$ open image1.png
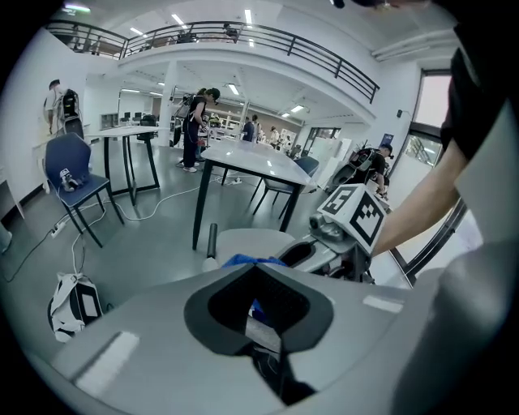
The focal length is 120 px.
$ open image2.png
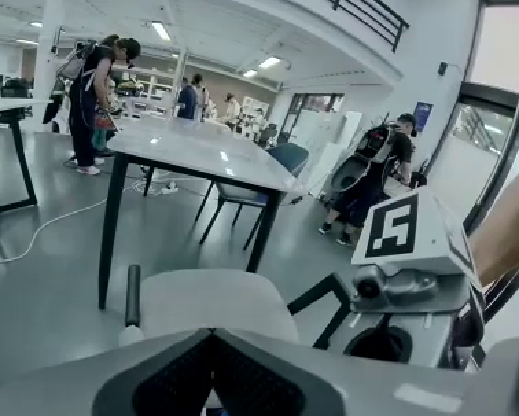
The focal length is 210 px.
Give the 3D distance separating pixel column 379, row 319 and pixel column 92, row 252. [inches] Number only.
49.7
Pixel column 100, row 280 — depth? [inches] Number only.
24.6
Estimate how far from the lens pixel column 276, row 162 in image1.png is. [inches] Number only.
31.7
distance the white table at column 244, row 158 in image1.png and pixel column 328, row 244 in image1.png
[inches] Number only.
24.3
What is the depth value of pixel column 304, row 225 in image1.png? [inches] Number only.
63.7
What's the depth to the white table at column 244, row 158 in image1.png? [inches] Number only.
25.5
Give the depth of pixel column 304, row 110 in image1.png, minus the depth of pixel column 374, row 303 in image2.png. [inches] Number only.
136.4
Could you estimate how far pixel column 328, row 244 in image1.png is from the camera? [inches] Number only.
5.7
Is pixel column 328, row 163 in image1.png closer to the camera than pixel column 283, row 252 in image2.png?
no
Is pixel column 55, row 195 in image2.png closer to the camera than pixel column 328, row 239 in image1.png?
no
